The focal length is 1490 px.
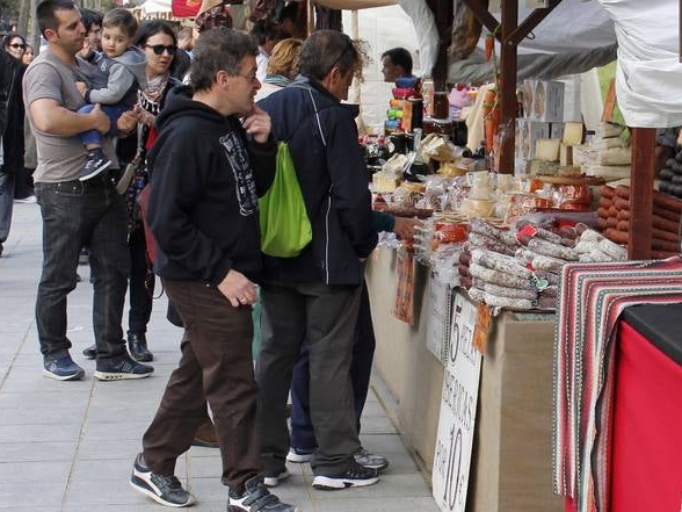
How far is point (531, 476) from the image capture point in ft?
18.6

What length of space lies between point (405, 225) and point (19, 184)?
5.28 metres

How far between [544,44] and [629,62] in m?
5.53

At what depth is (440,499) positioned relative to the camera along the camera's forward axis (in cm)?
640

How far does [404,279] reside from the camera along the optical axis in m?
7.40

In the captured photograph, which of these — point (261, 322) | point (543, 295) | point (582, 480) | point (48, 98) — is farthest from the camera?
point (48, 98)

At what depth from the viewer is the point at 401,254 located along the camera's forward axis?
7392mm

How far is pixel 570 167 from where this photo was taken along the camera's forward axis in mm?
8493

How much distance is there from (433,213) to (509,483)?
8.03ft

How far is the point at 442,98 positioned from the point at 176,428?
6.52m

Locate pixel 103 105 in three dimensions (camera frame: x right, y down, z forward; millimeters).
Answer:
(-1353, -866, 8702)

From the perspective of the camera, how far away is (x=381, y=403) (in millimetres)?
8444

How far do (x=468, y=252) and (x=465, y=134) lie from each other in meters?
6.16

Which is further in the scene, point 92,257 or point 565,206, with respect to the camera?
point 92,257

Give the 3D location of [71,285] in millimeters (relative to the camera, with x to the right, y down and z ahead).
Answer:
(-1505, 162, 8552)

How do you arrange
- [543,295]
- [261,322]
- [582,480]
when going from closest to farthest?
[582,480], [543,295], [261,322]

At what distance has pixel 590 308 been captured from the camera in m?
4.20

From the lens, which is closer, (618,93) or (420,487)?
(618,93)

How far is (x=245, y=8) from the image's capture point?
87.1ft

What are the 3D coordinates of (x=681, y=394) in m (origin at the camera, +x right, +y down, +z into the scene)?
(0.78, 0.32, 3.38)

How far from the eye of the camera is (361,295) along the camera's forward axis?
21.8 ft

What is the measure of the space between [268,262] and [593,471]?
2551mm

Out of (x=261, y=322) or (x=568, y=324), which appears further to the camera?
(x=261, y=322)
